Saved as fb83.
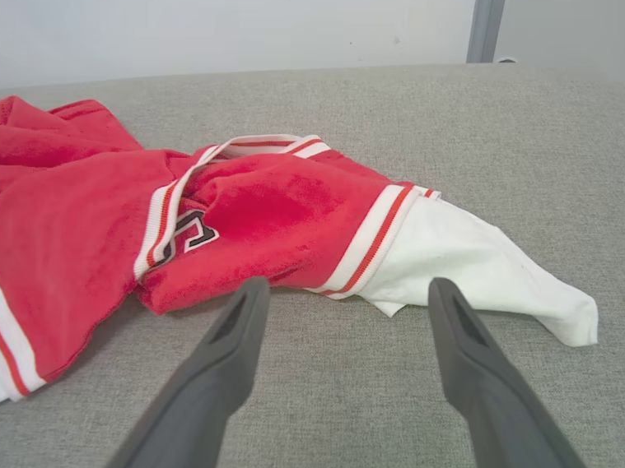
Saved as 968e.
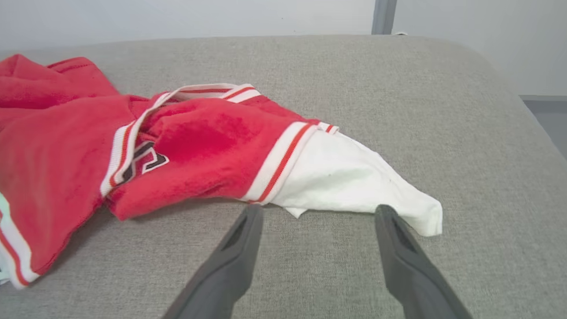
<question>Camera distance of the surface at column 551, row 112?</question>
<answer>about 73.6 centimeters</answer>
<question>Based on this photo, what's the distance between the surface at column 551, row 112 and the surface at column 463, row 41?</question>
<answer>about 42.2 centimeters</answer>
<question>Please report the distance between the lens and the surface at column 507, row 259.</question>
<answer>about 17.1 centimeters</answer>
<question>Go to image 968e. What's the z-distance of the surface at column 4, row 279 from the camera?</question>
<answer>about 19.6 centimeters</answer>
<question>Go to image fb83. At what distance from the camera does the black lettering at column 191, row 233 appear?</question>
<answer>about 21.6 centimeters</answer>
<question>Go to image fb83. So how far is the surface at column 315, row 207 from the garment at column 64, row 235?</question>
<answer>about 13.0 centimeters</answer>
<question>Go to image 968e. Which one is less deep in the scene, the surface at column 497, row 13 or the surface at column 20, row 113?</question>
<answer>the surface at column 20, row 113</answer>
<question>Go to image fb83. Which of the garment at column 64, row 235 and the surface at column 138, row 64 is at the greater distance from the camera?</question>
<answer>the surface at column 138, row 64</answer>
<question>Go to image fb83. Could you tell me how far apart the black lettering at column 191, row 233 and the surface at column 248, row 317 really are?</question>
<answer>about 13.5 centimeters</answer>
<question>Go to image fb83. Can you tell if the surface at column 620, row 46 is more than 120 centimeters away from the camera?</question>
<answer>no</answer>
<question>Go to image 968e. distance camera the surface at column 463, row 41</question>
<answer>about 59.4 centimeters</answer>
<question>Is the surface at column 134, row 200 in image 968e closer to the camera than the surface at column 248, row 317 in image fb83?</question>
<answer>no</answer>
